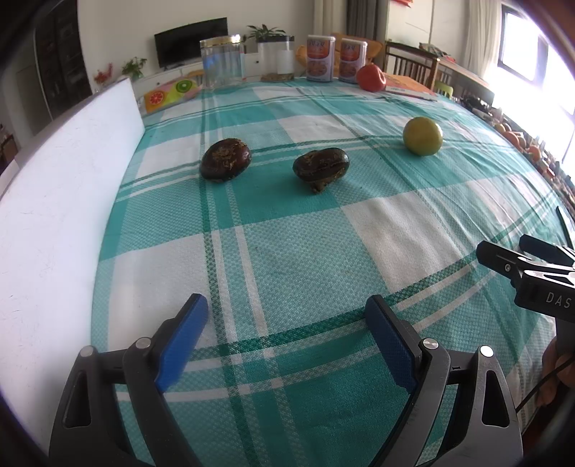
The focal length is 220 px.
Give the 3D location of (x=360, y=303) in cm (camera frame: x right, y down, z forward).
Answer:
(4.3, 3.7, 11.6)

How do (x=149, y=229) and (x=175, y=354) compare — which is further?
(x=149, y=229)

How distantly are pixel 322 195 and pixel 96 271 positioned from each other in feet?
0.621

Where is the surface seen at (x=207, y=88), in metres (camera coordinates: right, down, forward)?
(-0.165, -0.318, 0.373)

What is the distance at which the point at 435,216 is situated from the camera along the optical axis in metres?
0.155

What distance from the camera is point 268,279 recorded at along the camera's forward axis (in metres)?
0.126

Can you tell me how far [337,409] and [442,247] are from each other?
13.1 centimetres

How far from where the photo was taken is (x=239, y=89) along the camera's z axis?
0.369 metres

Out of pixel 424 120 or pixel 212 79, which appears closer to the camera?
pixel 424 120

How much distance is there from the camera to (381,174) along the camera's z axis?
187 millimetres

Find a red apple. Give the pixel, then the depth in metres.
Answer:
(371, 77), 0.351 metres

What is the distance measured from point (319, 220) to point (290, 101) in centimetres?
26.2

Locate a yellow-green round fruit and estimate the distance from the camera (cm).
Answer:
(422,135), 19.3 cm

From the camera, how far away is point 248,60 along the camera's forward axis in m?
0.387

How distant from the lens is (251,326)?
0.109m

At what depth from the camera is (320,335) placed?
10.6 centimetres

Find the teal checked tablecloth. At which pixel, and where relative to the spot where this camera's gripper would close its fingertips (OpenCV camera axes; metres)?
(287, 259), offset (0.002, -0.022, 0.003)

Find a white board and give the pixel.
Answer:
(54, 200)

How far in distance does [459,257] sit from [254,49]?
0.561m

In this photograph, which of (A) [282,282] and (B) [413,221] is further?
(B) [413,221]

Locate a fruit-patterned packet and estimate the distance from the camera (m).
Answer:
[170,92], 0.324 m

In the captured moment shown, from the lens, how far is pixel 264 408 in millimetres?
82
